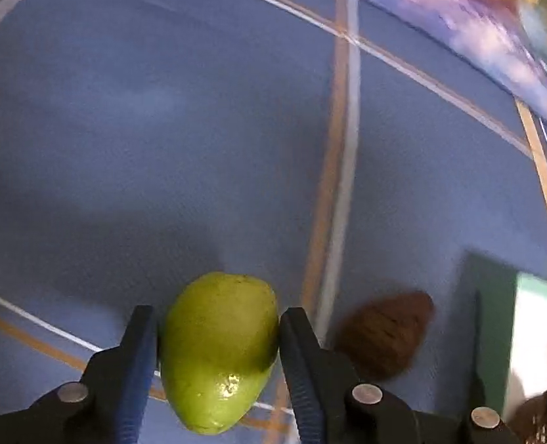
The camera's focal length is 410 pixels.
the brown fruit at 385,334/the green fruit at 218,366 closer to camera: The green fruit.
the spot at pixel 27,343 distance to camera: 11.8 centimeters.
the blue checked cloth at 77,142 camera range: 15.1 centimeters.
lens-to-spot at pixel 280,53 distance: 21.5 centimeters.
